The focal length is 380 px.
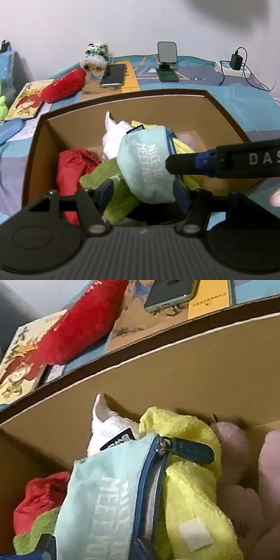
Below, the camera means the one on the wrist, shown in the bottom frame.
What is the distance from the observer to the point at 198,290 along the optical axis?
0.452 metres

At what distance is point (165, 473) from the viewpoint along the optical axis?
0.194 meters

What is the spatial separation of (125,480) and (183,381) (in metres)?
0.108

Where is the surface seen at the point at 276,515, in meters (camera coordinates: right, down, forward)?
(0.085, 0.056, 0.213)

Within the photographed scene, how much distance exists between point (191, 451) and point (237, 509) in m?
0.048

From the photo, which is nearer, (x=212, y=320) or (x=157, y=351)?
(x=212, y=320)

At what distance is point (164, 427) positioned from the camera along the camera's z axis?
0.241 m

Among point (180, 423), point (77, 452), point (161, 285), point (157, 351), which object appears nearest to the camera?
point (180, 423)

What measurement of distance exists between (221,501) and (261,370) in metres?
0.100

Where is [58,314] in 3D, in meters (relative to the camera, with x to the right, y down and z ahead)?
(-0.145, -0.194, 0.653)

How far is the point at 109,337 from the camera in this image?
0.543m

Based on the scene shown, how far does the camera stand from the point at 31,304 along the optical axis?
2.495 feet

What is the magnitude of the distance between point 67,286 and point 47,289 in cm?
4.4

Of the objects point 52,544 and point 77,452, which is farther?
point 77,452

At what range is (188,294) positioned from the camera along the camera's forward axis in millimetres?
445

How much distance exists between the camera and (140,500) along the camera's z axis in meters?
0.187

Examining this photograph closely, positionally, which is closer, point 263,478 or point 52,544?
point 52,544

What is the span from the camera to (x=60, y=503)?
0.967 ft

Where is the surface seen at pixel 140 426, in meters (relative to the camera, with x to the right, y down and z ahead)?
(0.001, 0.004, 0.264)

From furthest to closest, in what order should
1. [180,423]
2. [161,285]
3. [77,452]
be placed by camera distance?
[161,285] > [77,452] > [180,423]

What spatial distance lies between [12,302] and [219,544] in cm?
74.9

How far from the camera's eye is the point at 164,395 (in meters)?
0.295

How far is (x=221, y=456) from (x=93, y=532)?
9.7 centimetres
